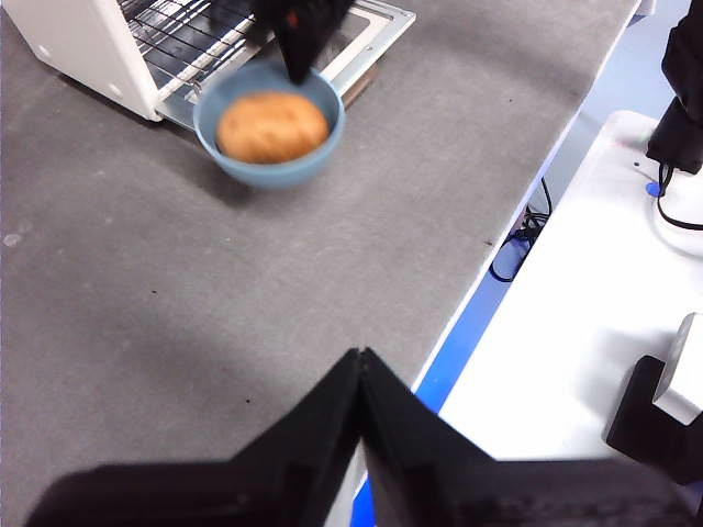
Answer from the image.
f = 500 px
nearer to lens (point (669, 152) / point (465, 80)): Point (669, 152).
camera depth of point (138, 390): 17.0 inches.
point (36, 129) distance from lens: 23.0 inches.
